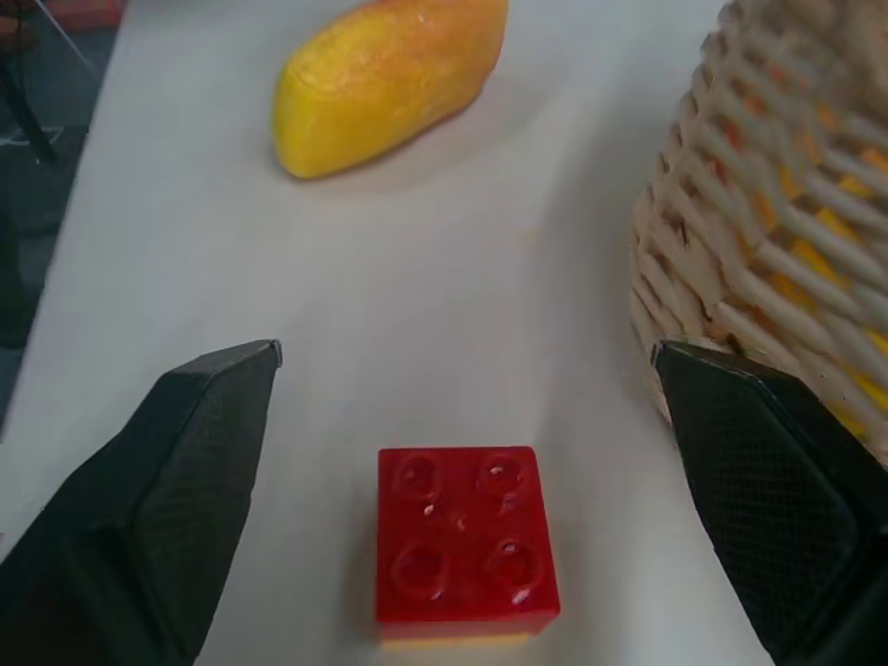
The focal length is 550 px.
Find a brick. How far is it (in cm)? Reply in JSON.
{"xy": [466, 541], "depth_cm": 10.2}
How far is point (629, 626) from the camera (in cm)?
11.9
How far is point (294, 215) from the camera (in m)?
0.19
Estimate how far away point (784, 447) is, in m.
0.07
